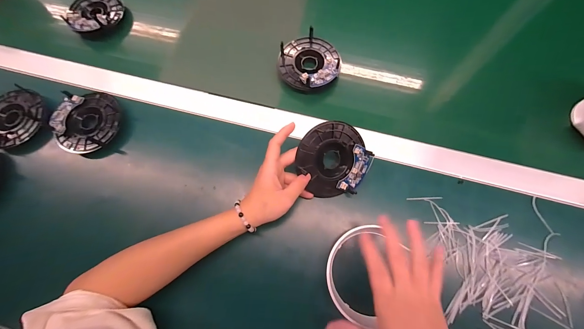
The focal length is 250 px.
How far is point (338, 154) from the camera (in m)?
0.330
